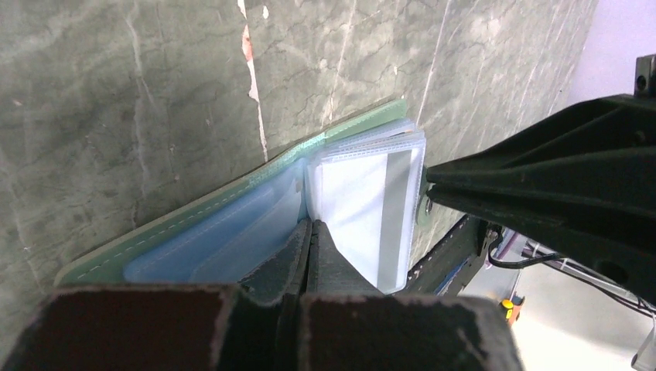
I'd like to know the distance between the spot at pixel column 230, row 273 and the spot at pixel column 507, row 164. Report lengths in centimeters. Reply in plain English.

In the real scene, the spot at pixel column 230, row 273 and the spot at pixel column 507, row 164 are separated by 12.2 centimeters, point to point.

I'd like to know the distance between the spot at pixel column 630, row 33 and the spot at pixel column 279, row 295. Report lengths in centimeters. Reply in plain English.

In the real scene, the spot at pixel column 630, row 33 and the spot at pixel column 279, row 295 are separated by 69.4 centimeters, point to point.

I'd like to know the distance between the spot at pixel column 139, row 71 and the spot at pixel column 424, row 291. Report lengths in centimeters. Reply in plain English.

In the real scene, the spot at pixel column 139, row 71 and the spot at pixel column 424, row 291 are separated by 29.8 centimeters, point to point.

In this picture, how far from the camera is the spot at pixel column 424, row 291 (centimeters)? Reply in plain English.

The camera is separated from the spot at pixel column 424, row 291 by 31.5 centimeters.

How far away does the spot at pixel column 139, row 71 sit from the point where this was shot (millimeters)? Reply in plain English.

The estimated depth of the spot at pixel column 139, row 71 from the camera is 86 millimeters.

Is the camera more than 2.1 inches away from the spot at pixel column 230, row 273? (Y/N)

Y

